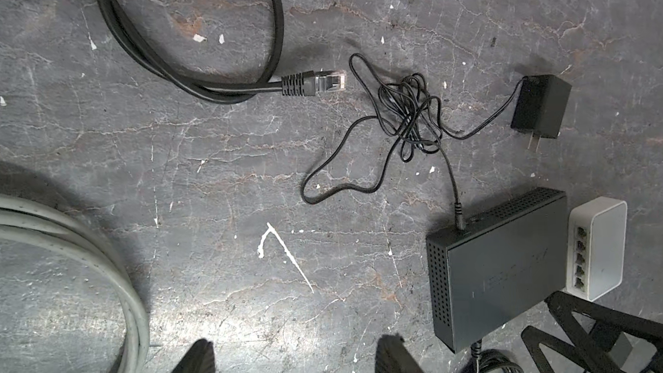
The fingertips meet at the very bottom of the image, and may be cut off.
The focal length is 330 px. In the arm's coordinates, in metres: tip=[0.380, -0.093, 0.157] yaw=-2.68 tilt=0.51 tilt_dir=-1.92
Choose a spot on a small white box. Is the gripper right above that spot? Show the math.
Small white box: pixel (598, 243)
Spot straight below the gripper: (212, 224)
Error right in the picture ≈ 0.424 m
Error up in the picture ≈ -0.061 m
Picture right, in the arm's axes = (cos(yaw), sin(yaw)) = (cos(-2.68), sin(-2.68)) = (-0.895, -0.445)
Picture up, in the arm's axes = (-sin(yaw), cos(yaw)) = (0.445, -0.895)
Move = error right * picture right + error up * picture up = 0.424 * (-0.895, -0.445) + (-0.061) * (0.445, -0.895) = (-0.407, -0.134) m
Goal = tip + move = (0.380, -0.093) + (-0.407, -0.134) = (-0.027, -0.227) m
Length of the move = sqrt((-0.407)^2 + (-0.134)^2) = 0.428 m
Lined up (within 0.02 m)? 0.428 >= 0.02, so no
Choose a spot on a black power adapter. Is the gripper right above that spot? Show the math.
Black power adapter: pixel (540, 105)
Spot straight below the gripper: (212, 224)
Error right in the picture ≈ 0.290 m
Error up in the picture ≈ 0.079 m
Picture right, in the arm's axes = (cos(yaw), sin(yaw)) = (cos(-2.68), sin(-2.68)) = (-0.895, -0.445)
Picture up, in the arm's axes = (-sin(yaw), cos(yaw)) = (0.445, -0.895)
Move = error right * picture right + error up * picture up = 0.290 * (-0.895, -0.445) + 0.079 * (0.445, -0.895) = (-0.224, -0.200) m
Goal = tip + move = (0.380, -0.093) + (-0.224, -0.200) = (0.156, -0.293) m
Length of the move = sqrt((-0.224)^2 + (-0.200)^2) = 0.300 m
Lined up (within 0.02 m)? 0.300 >= 0.02, so no
